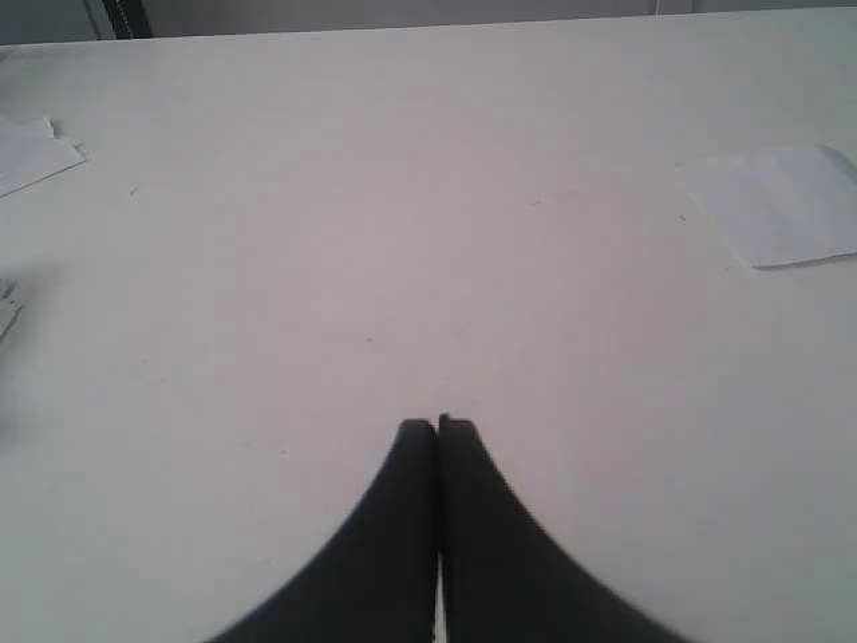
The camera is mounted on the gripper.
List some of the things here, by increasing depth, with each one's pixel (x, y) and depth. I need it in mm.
1. white paper sheet: [796, 204], 404 mm
2. white paper sheet: [31, 153], 513 mm

